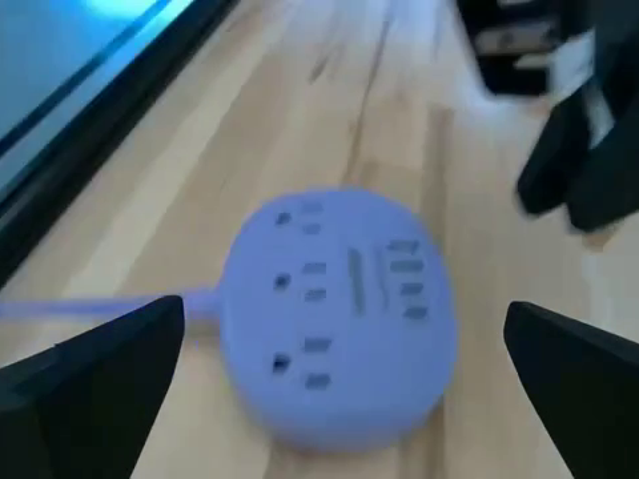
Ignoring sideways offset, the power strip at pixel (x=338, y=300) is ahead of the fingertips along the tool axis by 4.6 cm.
